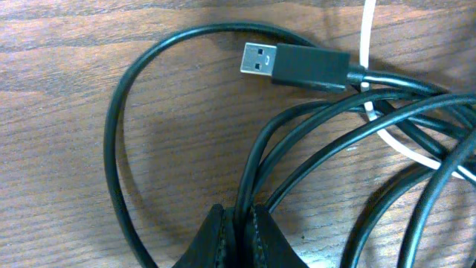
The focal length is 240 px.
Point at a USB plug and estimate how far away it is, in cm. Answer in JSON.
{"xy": [300, 66], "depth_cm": 9.6}
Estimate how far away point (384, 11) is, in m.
0.11
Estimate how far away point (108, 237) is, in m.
0.11
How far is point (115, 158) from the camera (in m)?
0.11
